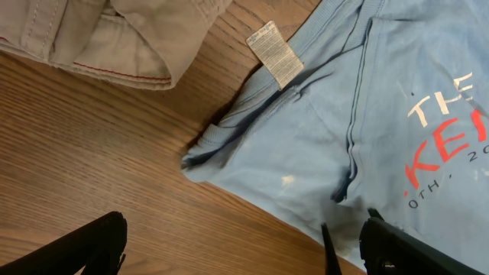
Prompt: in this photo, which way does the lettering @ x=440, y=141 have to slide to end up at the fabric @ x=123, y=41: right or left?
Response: left

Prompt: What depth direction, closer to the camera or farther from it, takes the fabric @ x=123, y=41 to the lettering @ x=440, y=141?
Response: farther

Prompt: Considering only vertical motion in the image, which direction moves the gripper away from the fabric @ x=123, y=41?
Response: down

